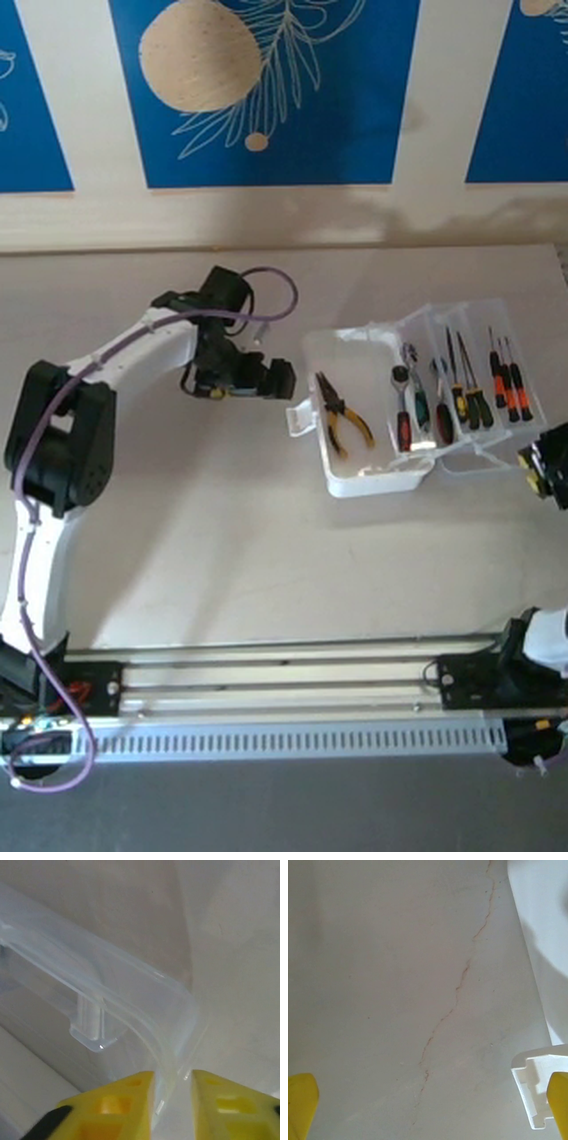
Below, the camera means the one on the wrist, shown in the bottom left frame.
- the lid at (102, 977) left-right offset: Left 0.046 m
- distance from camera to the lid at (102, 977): 0.145 m
